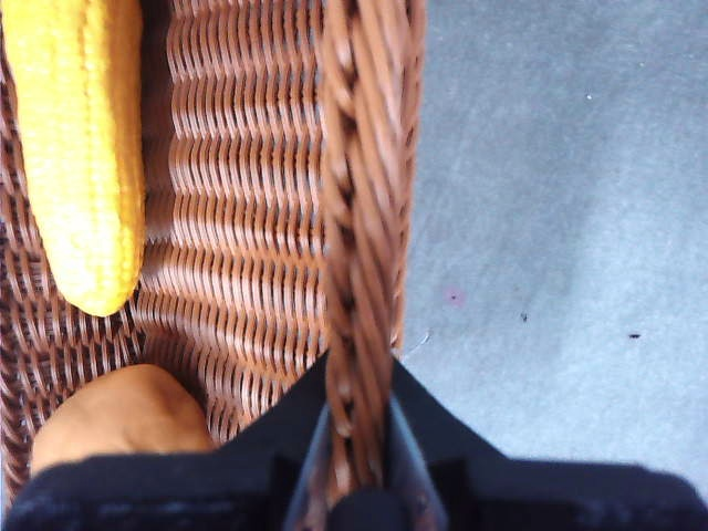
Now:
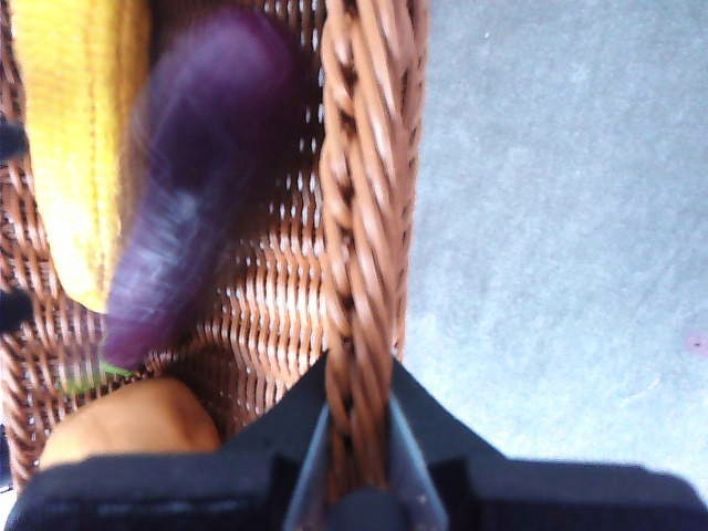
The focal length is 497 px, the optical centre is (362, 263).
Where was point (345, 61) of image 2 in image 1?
moved
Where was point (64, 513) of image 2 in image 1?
on the gripper
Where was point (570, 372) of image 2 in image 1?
hidden
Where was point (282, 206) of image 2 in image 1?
moved
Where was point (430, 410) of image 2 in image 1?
on the gripper
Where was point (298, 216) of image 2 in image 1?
moved
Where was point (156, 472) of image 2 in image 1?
on the gripper
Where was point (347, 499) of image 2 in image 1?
on the gripper
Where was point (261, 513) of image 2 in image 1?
on the gripper
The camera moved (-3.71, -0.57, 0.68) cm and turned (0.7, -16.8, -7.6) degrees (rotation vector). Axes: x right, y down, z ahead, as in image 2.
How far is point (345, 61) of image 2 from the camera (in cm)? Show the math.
In image 1: it moved, so can't triangulate
Depth ≈ 9.3 cm
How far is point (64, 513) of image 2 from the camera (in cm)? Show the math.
In image 1: it moves with the camera, so can't triangulate
Depth ≈ 5.2 cm
